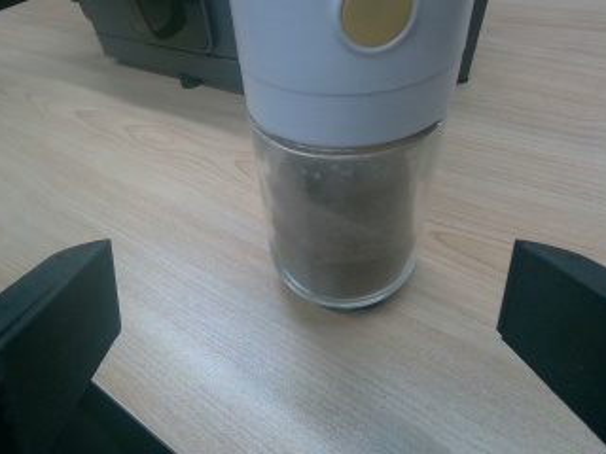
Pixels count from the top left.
Could you estimate how far the surface at x=286, y=171 is from the camera? Roughly is fine. Write numbers in words. One hundred fifteen millimetres
what depth is the surface at x=129, y=407 at
Roughly is fine. Write numbers in words. One hundred forty millimetres
camera distance: the surface at x=343, y=371 less than the surface at x=425, y=38? No
In terms of distance to the camera, which is greater: the surface at x=29, y=318 or the surface at x=220, y=383? The surface at x=220, y=383
Would you say the surface at x=186, y=420 sits under 180 millimetres away from the camera? Yes
